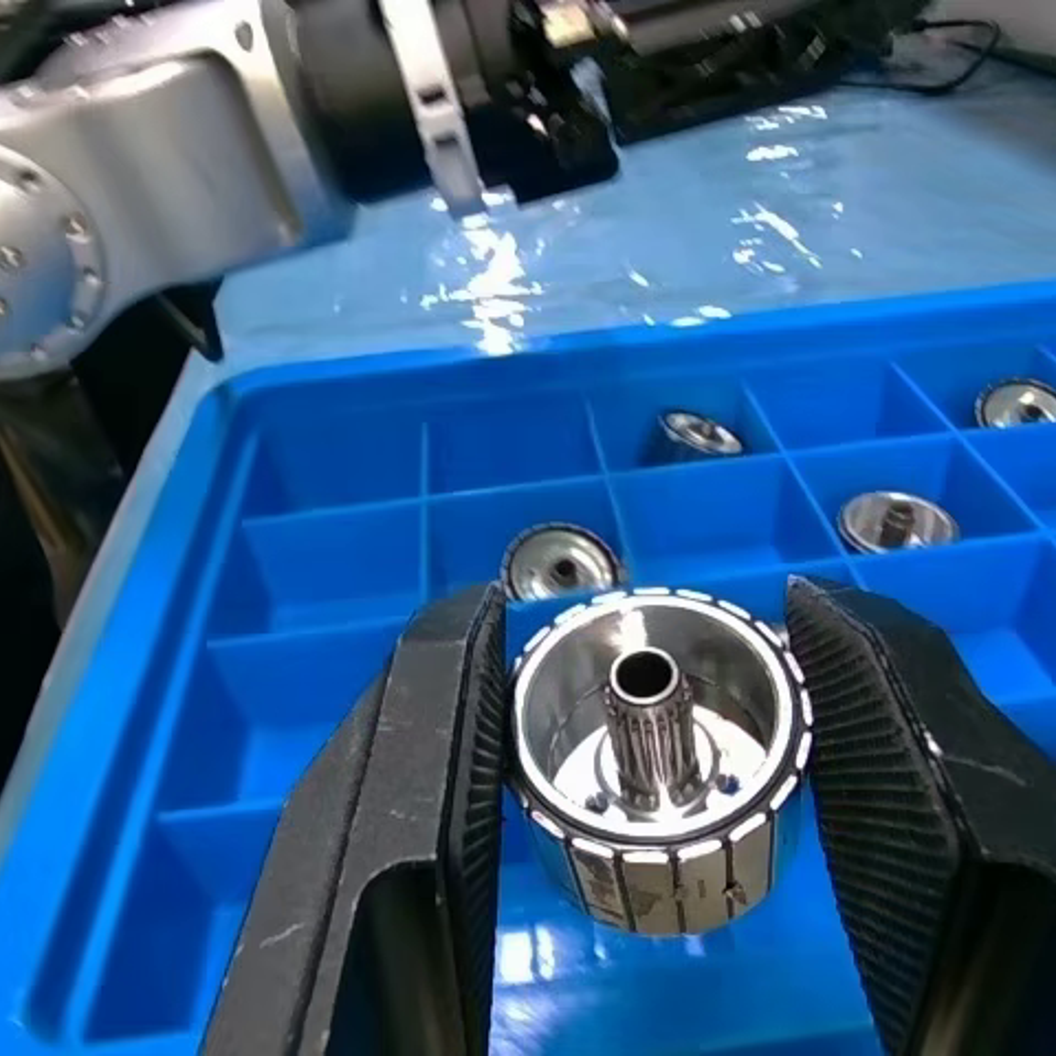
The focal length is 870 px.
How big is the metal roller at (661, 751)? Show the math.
True size ≈ 3.8 cm
Edge pixels: (661, 588), (661, 933)
Size in pixels = 933 - 588 = 345 px
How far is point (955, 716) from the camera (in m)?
0.070
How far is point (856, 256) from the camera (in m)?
0.461
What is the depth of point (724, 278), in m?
0.449
